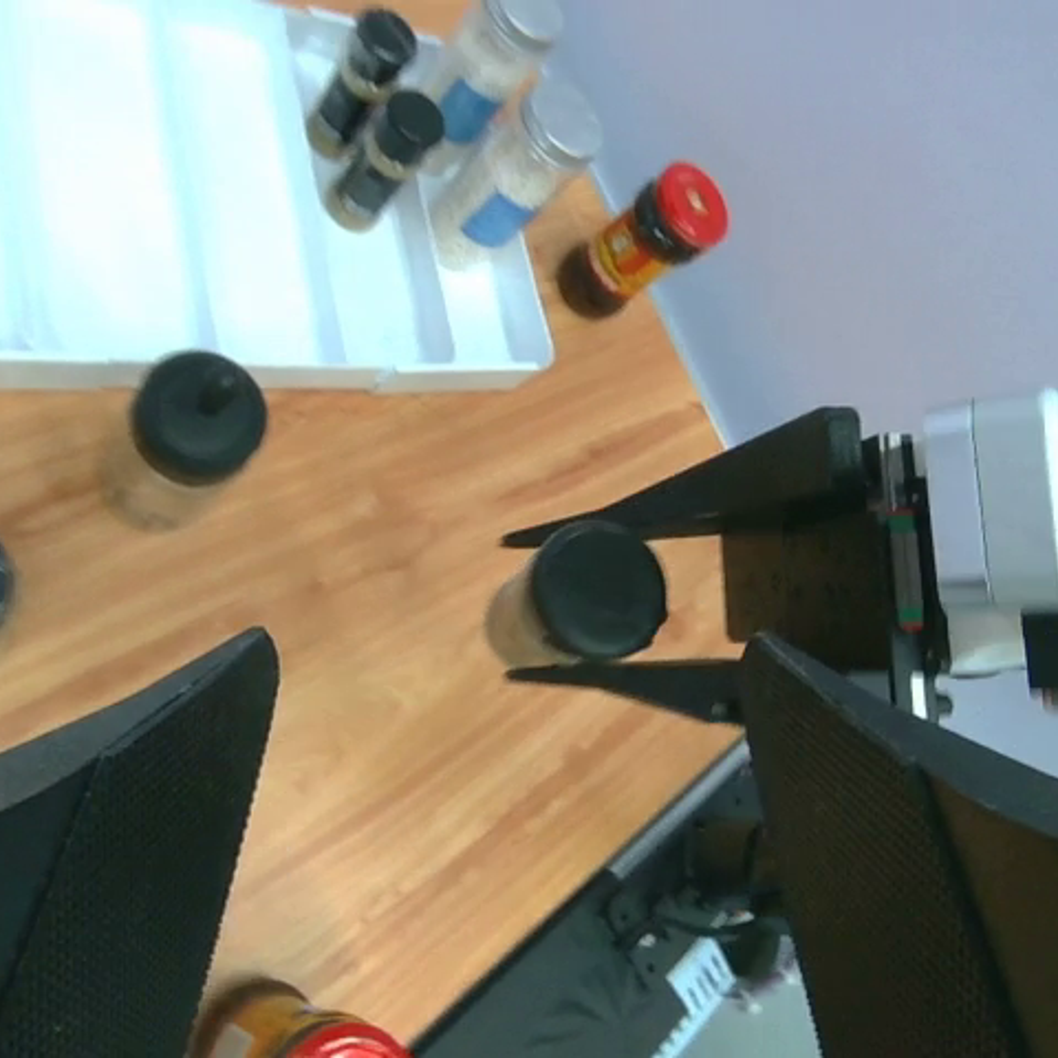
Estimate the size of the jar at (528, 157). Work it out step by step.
Actual span ≈ 14.5 cm
Edge pixels: (437, 246), (586, 102)
Apparent span = √((586 - 437)² + (246 - 102)²) = 207 px
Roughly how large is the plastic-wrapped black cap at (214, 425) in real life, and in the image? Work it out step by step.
Actual span ≈ 5.9 cm
Edge pixels: (139, 388), (257, 447)
Apparent span = √((257 - 139)² + (447 - 388)²) = 132 px
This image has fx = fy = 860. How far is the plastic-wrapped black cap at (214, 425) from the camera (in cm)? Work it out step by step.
Depth = focal length · actual span / apparent span = 860 · 5.9 / 132 = 38.4 cm
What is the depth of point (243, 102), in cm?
58.3
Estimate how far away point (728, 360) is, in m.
0.823
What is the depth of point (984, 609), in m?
0.164
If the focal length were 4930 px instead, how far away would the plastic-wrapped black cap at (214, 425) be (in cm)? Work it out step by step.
Depth = focal length · actual span / apparent span = 4930 · 5.9 / 132 = 220.4 cm
